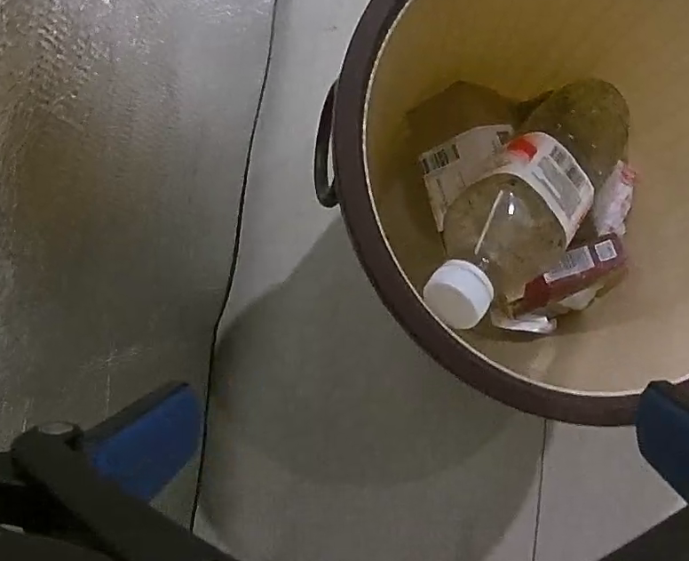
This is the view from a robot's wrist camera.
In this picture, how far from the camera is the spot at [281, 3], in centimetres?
53.8 centimetres

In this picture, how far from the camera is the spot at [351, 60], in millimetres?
267 millimetres

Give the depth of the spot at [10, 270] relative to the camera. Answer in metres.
0.206 metres

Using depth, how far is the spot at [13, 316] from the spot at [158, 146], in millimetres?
153 millimetres

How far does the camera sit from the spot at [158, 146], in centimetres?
33.8 centimetres

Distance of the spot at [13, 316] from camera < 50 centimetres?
yes

